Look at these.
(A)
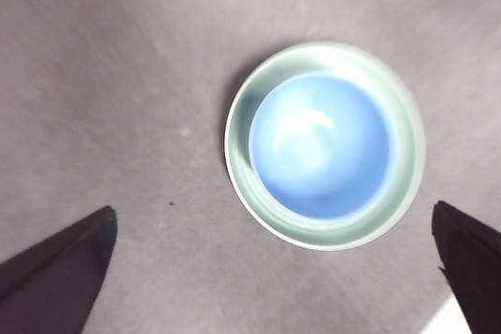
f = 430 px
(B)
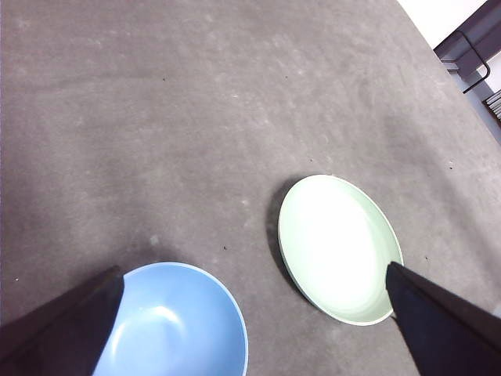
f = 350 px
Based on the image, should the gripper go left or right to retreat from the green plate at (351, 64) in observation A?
left
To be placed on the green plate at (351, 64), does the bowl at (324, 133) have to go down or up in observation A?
up
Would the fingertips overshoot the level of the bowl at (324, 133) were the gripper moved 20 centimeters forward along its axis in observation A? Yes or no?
no
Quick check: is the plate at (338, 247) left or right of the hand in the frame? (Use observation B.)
right
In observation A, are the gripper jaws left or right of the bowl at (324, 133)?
left
